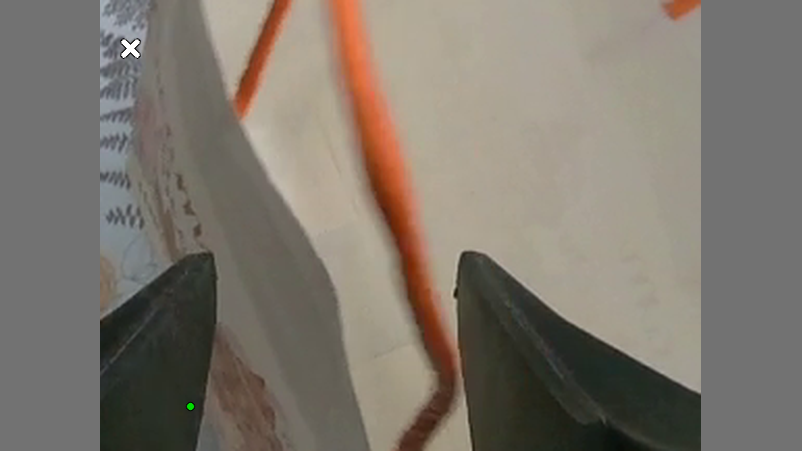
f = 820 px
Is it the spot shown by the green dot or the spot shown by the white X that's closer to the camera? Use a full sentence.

Depth-wise, of the spot shown by the green dot and the spot shown by the white X, the nearer is the spot shown by the green dot.

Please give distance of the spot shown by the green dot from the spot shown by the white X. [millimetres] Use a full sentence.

Measured point to point, the spot shown by the green dot and the spot shown by the white X are 346 mm apart.

